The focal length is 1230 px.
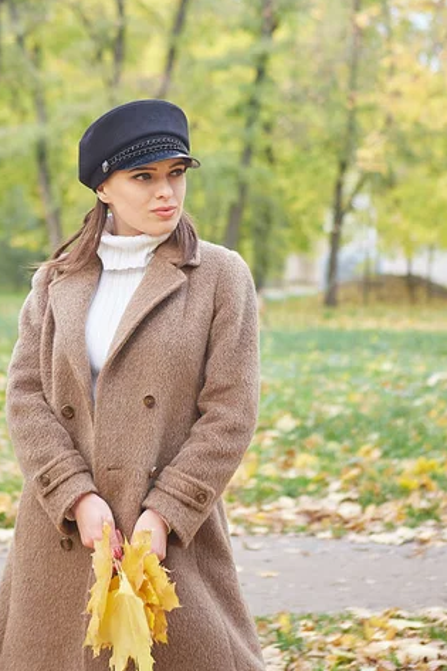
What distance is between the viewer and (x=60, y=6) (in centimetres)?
3193

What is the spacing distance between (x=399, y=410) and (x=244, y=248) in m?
29.3

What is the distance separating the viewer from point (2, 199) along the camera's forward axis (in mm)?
42646

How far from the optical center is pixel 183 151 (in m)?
3.01

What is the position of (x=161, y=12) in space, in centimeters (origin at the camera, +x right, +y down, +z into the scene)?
(-179, -926, 3530)

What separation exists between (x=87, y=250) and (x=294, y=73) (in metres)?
29.2

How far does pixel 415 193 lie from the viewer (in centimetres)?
3358

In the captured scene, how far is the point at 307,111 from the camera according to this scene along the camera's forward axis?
32.1 meters

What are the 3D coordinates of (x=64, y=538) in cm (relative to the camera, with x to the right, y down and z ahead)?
(-39, 49, 296)

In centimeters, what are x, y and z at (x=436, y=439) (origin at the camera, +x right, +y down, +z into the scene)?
(161, 78, 931)

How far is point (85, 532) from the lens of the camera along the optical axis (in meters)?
2.84

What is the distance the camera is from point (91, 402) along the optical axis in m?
2.97

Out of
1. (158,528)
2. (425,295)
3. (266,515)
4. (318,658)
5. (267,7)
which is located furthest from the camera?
(425,295)

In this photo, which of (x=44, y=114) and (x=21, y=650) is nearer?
(x=21, y=650)

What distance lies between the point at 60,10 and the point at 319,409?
23862 mm

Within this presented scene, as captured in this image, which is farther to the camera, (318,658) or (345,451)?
(345,451)

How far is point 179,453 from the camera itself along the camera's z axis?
2902mm

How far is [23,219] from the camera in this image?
39.7 m

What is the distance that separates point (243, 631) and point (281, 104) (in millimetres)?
28777

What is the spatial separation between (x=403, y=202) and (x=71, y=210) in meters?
9.19

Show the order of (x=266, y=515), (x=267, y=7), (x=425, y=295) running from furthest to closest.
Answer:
(x=425, y=295) → (x=267, y=7) → (x=266, y=515)

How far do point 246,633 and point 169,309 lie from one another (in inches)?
32.1

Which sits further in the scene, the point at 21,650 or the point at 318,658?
the point at 318,658
